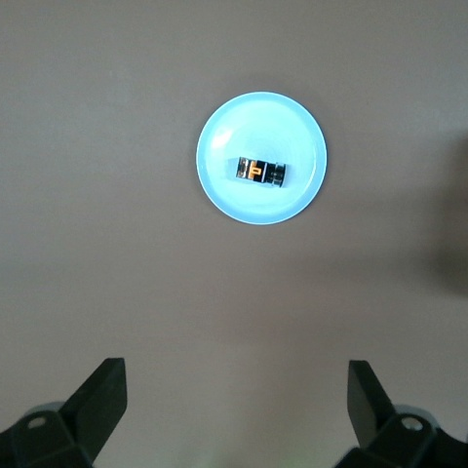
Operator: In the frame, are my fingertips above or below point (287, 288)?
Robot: below
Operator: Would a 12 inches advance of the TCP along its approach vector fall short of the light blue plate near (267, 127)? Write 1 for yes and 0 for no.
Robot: 1
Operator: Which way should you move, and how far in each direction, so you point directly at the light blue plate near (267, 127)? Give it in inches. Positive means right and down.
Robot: [0.8, -7.4]
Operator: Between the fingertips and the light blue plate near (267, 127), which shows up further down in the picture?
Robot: the fingertips
